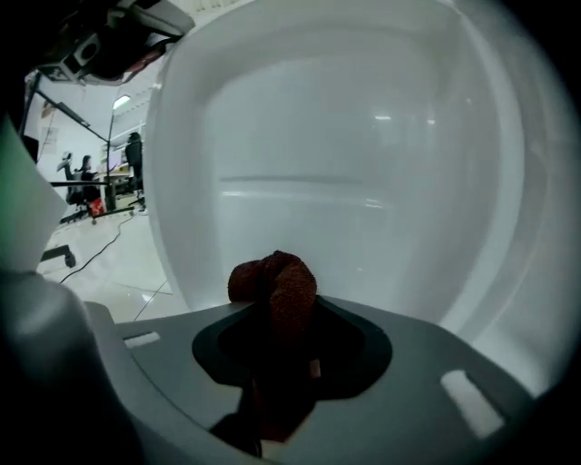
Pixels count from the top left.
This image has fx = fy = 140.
How far from the brown cloth at <278, 285> is the surface at <406, 188>?
The distance is about 107mm.
Of the two, the surface at <241, 217> and the surface at <406, 188>, which one is farther back?
The surface at <241, 217> is further away.
Where along the depth axis is the brown cloth at <278, 285>, counting from the camera?
Looks like 85mm.
how far away is the surface at <226, 191> from the surface at <295, 303>
Straight line: 105mm.
camera to the surface at <226, 191> distance pls
Roughly 112mm.
How far off is the surface at <395, 176> from whoever took this picture?
Maybe 74mm.
